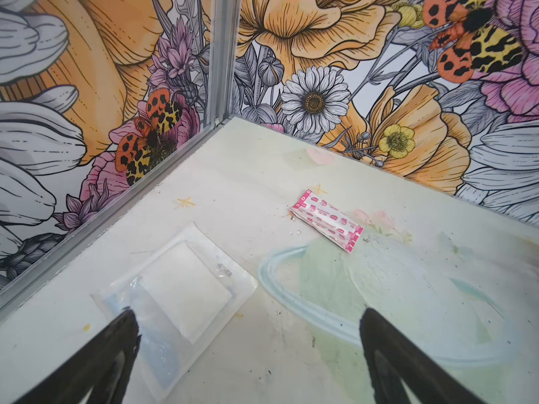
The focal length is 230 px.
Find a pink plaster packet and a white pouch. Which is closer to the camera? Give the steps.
Pink plaster packet: pixel (313, 209), depth ≈ 31.3 cm
White pouch: pixel (185, 292), depth ≈ 20.8 cm
Depths: 20.8 < 31.3
Closer: white pouch
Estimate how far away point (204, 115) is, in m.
0.492
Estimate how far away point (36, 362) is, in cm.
16.1
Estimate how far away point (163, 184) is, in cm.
30.2
